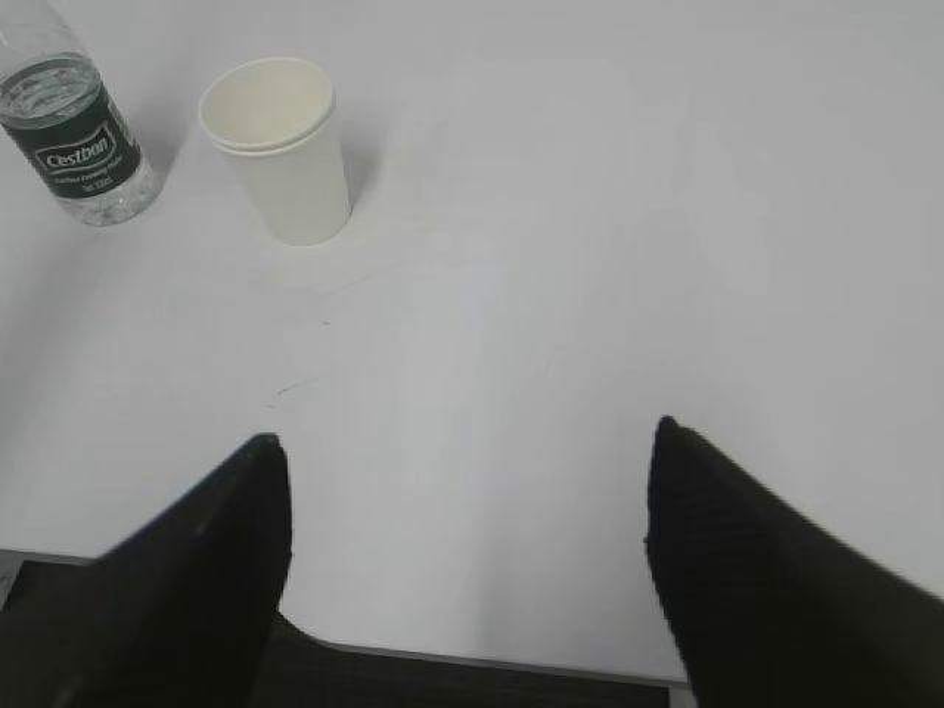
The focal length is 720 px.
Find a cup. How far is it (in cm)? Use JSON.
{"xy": [280, 148], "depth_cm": 36.5}
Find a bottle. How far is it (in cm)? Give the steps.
Pixel: (74, 133)
Edge pixels: (12, 139), (105, 87)
Apparent size = √((105 − 12)² + (139 − 87)²) = 107 px
True size ≈ 5.6 cm
Depth = focal length × true size ÷ apparent size = 720 × 5.6 ÷ 107 = 37.7 cm
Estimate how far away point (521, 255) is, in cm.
43.1
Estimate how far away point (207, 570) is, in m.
0.09
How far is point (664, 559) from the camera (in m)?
0.11
